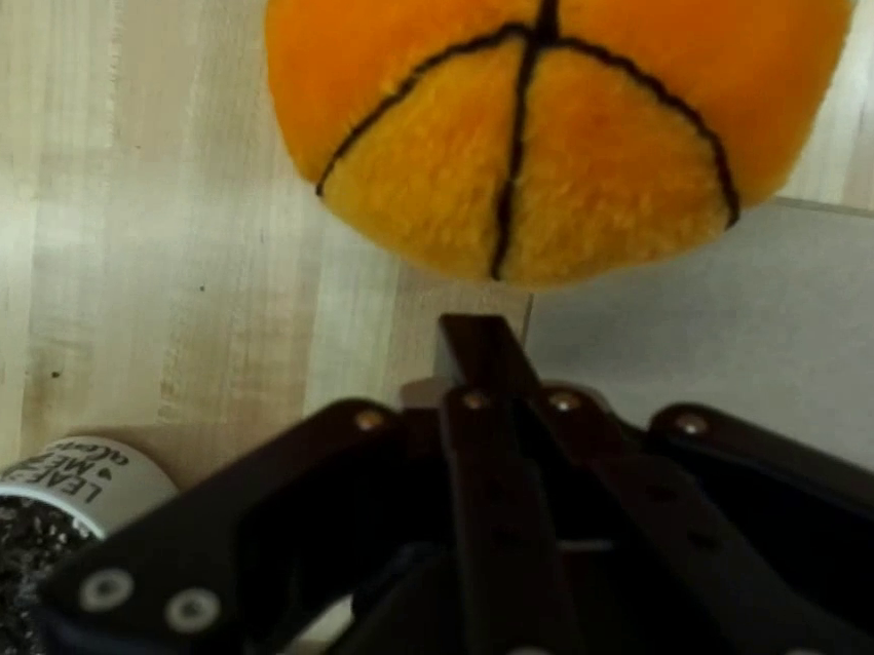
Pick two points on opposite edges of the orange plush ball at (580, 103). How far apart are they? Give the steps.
Actual size ≈ 12.0 cm
Edge pixels: (273, 103), (821, 103)
Apparent size = 821 − 273 = 548 px
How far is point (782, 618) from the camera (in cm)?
7.3
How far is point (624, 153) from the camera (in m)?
0.145
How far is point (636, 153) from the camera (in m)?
0.145
